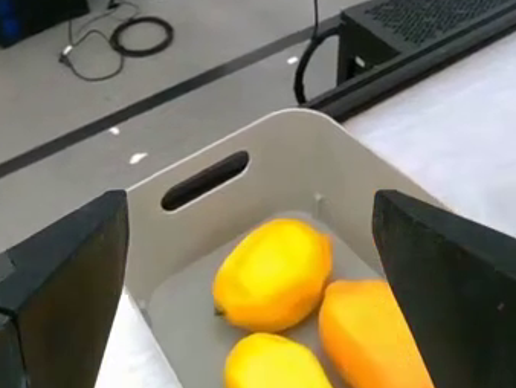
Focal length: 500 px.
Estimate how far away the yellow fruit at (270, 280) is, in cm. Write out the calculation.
True span ~ 6.1 cm
Opposite edges: (247, 327), (300, 222)
Apparent span = sqrt((300 - 247)**2 + (327 - 222)**2) = 118 px
Depth = focal length * true span / apparent span = 500 * 6.1 / 118 = 25.8 cm
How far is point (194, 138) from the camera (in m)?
1.672
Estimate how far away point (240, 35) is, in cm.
209.7
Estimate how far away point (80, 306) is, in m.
0.078
